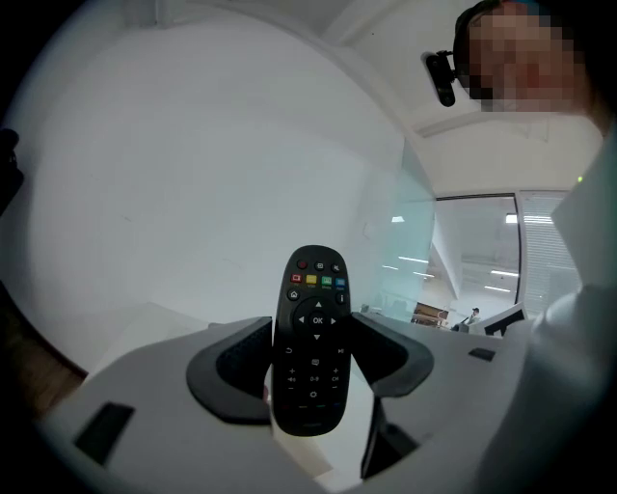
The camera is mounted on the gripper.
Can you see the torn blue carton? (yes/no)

No.

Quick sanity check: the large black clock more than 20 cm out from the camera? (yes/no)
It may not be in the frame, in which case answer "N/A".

N/A

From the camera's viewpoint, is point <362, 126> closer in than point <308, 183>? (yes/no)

No.

